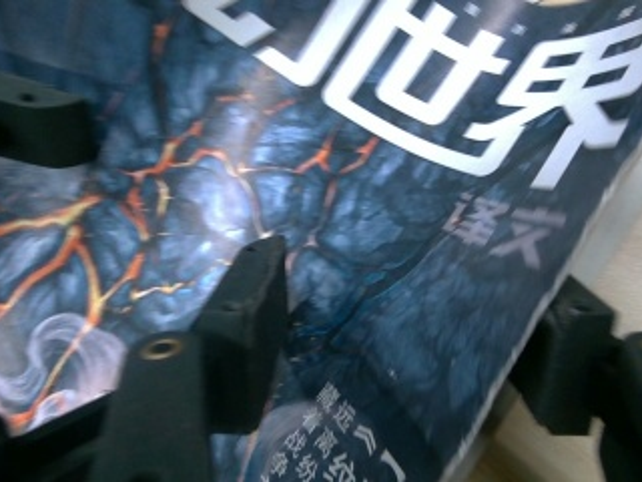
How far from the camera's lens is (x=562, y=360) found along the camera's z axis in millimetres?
65

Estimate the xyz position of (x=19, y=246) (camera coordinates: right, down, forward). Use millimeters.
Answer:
(-80, 1, 121)

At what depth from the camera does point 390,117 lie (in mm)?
96

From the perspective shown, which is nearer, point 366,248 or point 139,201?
point 366,248

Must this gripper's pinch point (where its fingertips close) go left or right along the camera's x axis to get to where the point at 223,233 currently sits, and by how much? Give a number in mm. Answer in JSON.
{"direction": "left", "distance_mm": 40}

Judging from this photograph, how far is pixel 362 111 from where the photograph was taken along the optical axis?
3.90 inches

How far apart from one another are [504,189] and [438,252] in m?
0.017

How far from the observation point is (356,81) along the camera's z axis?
100 millimetres

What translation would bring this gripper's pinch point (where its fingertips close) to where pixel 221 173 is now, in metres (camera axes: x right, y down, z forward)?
(-0.042, -0.024, 0.004)

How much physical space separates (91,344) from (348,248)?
0.070 m

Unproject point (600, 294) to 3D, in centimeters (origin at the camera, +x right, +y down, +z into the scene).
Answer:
(7.0, 1.3, 10.4)

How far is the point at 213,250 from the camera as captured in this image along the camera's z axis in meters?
0.113

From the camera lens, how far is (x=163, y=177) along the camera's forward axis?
4.69 inches

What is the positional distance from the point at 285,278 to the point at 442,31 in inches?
2.55

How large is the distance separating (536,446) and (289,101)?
3.92 inches

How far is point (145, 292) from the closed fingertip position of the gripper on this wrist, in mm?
61

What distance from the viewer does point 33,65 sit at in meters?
0.133

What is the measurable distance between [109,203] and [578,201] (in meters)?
0.112

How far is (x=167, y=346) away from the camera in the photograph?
0.069 meters

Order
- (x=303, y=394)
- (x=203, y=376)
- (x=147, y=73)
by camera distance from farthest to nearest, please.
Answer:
(x=147, y=73) > (x=303, y=394) > (x=203, y=376)

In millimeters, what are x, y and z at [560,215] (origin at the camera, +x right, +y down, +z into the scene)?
(40, -4, 71)

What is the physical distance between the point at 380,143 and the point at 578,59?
41 mm

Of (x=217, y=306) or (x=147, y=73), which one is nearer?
(x=217, y=306)

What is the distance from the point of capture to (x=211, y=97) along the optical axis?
0.113m

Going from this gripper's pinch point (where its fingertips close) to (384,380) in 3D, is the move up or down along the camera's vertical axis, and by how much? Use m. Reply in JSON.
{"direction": "down", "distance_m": 0.020}

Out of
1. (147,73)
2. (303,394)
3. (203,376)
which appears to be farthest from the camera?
(147,73)
